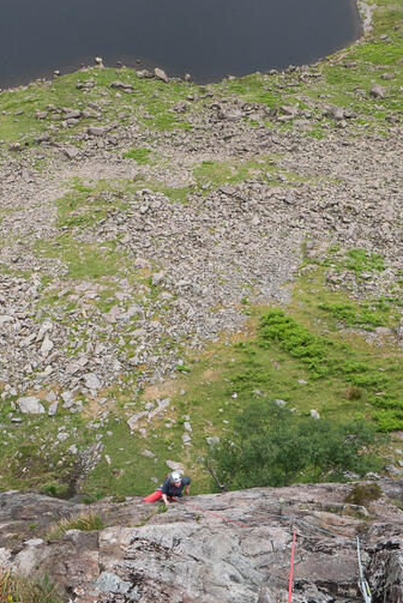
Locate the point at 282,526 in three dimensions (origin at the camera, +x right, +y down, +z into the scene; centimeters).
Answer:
(180, 501, 990)

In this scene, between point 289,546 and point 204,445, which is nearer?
point 289,546

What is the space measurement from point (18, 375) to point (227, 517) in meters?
16.0

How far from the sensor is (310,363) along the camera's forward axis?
2496cm

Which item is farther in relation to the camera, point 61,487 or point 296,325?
point 296,325

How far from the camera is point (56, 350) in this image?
24336 mm

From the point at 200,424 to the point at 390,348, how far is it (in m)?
11.7

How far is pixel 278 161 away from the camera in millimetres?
40397

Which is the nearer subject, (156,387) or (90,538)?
(90,538)

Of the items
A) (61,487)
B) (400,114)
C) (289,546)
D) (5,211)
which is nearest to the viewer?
(289,546)

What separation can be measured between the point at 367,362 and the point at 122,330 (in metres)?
13.6

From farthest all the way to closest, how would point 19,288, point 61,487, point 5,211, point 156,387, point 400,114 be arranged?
point 400,114, point 5,211, point 19,288, point 156,387, point 61,487

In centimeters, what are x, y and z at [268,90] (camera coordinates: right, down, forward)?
(780, -2477, 5534)

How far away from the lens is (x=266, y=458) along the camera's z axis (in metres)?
16.5

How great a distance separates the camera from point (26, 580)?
7.76 metres

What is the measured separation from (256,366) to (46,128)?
35527 millimetres

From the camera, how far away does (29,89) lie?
55864 mm

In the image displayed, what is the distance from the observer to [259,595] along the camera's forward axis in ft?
25.0

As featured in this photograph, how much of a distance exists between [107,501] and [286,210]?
2640cm

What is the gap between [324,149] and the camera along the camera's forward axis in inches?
1669

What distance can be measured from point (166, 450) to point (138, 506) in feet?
26.2

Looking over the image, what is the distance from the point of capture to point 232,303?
28.2 m

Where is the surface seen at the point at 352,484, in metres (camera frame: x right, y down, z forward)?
(4.73, 5.78, 14.17)
